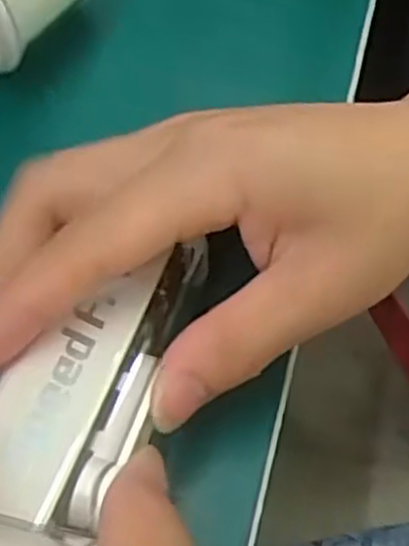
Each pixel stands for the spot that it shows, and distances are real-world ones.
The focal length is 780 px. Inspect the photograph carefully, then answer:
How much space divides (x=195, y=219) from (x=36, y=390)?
0.195 feet

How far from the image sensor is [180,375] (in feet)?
0.665

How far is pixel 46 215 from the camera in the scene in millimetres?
212

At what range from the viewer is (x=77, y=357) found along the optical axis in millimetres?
207

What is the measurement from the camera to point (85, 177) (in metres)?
0.215

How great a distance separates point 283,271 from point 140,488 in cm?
6.6

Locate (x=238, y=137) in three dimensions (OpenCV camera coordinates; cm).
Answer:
(0.9, -3.4, 19.9)

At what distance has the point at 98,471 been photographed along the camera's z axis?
0.629ft

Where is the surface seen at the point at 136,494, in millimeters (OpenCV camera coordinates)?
(-15, 51, 177)

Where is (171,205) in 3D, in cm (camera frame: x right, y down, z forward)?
(-0.8, -1.7, 19.5)

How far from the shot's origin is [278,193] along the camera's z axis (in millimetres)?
200

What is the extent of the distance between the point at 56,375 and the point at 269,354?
0.183ft

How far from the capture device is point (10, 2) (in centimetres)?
27.1

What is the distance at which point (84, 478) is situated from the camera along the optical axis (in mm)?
191

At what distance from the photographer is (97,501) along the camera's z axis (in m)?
0.188
